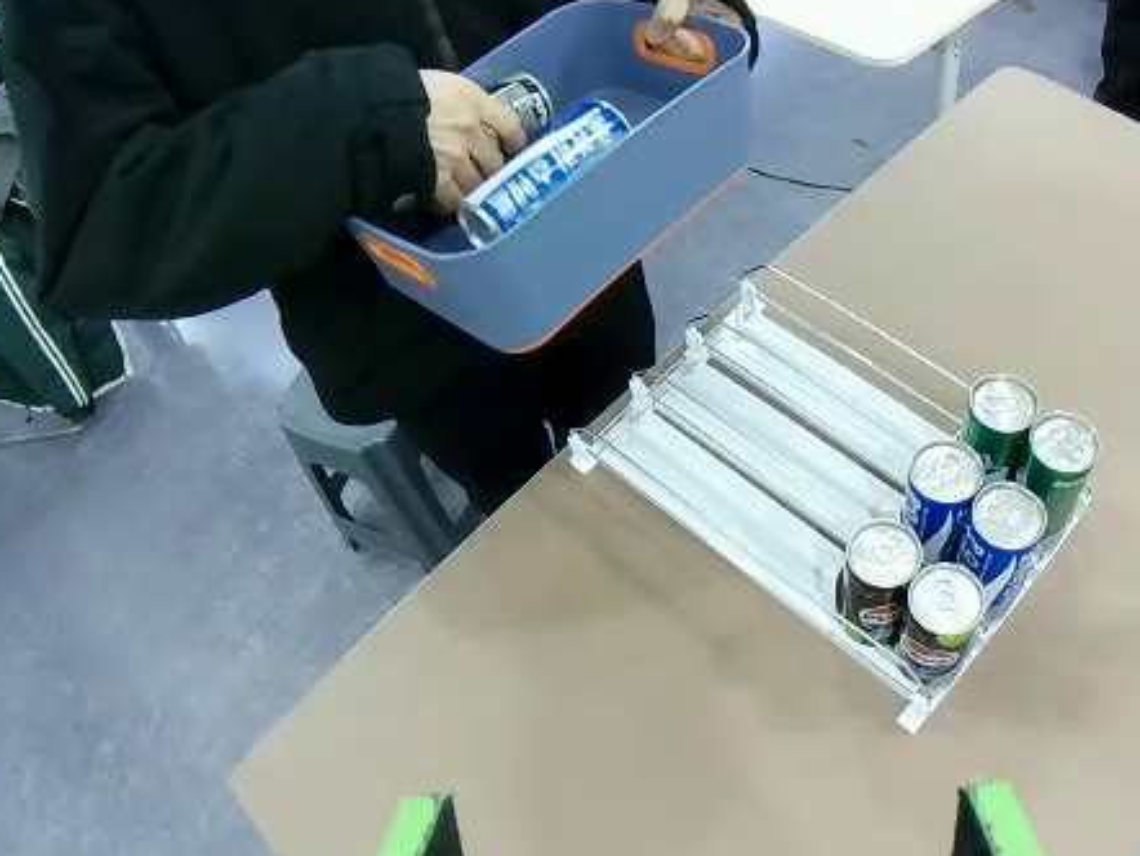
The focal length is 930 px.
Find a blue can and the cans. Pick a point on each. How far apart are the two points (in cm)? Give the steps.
Blue can: at (542, 174), depth ~ 57.8 cm
Cans: at (981, 529), depth ~ 59.7 cm
Offset in the image plane ~ 37.3 cm
Depth offset = 59.7 - 57.8 = 1.9 cm
Distance = sqrt(offset in the image plane**2 + depth offset**2) = sqrt(37.3**2 + 1.9**2) = 37.3 cm
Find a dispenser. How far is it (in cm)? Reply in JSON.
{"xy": [772, 418], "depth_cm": 81.6}
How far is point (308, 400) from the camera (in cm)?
149.2
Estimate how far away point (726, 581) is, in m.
0.75
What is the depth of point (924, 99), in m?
2.34
